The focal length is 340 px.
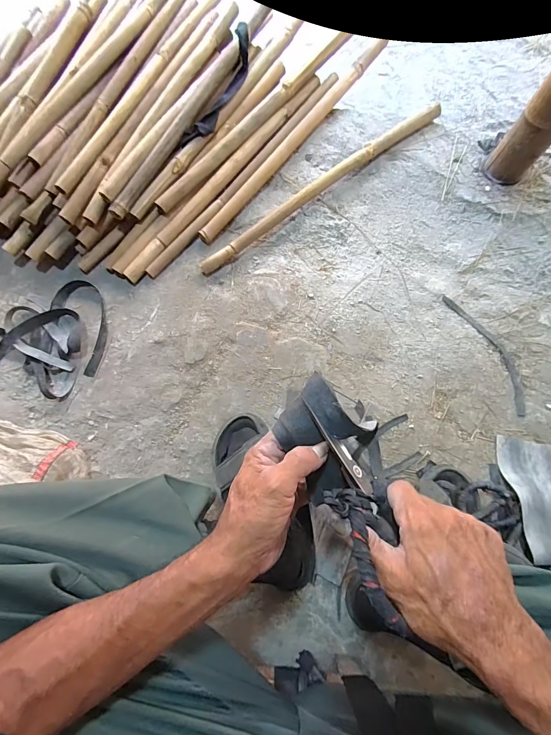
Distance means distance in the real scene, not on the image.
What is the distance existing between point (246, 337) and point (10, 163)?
61.8 centimetres

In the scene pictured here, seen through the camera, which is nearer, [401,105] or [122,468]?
[122,468]

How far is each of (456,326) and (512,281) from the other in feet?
0.554

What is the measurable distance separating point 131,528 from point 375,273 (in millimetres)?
643

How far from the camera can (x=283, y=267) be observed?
0.759 metres

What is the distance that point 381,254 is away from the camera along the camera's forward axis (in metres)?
0.751

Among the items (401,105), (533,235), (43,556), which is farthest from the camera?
(401,105)

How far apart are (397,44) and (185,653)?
191.3cm

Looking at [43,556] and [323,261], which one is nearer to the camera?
[43,556]

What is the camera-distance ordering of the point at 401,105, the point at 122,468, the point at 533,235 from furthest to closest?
the point at 401,105 > the point at 533,235 > the point at 122,468

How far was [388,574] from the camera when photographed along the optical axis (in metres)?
0.258

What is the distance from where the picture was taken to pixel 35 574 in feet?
0.908

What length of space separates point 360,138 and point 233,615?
40.74 inches

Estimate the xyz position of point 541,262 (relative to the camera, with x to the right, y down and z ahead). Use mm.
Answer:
(563, -223, 724)

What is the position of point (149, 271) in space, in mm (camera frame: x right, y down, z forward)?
(-282, -214, 762)

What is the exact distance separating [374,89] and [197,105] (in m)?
0.846

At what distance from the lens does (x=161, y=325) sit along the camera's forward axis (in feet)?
2.408

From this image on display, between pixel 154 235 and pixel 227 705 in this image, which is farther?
pixel 154 235

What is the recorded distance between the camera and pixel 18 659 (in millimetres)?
243

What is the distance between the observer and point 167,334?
72.4 cm

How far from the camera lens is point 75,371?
28.62 inches

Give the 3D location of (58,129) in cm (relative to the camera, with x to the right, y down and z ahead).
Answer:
(-47.2, -51.8, 74.5)

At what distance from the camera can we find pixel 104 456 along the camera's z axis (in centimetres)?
67.2
